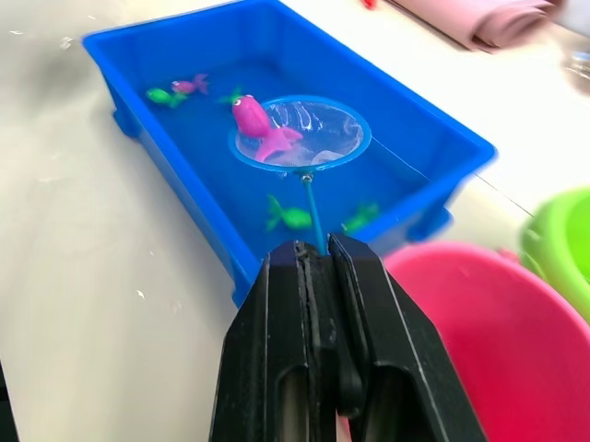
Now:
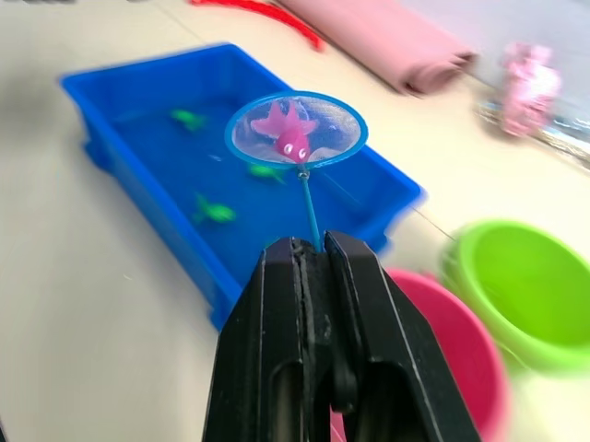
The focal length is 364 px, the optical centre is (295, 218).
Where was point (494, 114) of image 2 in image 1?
[587, 66]
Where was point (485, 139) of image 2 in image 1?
[577, 97]
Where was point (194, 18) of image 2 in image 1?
out of view
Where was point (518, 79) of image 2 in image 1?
out of view
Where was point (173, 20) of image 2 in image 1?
out of view
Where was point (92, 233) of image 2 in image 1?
[113, 202]
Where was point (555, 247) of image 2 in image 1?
out of view
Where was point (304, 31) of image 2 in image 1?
out of view
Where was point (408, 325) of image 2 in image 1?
on the gripper
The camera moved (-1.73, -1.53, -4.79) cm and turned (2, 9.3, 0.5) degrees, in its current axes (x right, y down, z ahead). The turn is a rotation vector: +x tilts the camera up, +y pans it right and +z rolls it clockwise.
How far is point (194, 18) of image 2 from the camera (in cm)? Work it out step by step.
In image 1: out of view, so can't triangulate
Depth by eye ~ 61.8 cm
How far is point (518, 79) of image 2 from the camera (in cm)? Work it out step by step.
In image 1: out of view, so can't triangulate
Depth by eye ~ 55.8 cm
